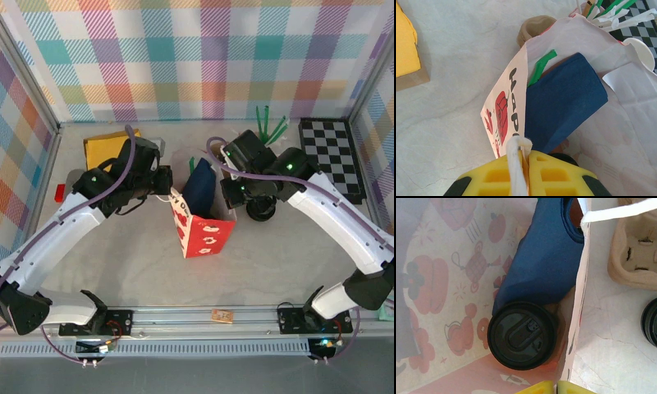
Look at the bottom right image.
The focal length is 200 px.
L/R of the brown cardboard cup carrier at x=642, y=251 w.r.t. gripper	right
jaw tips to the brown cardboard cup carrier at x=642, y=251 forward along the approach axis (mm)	255
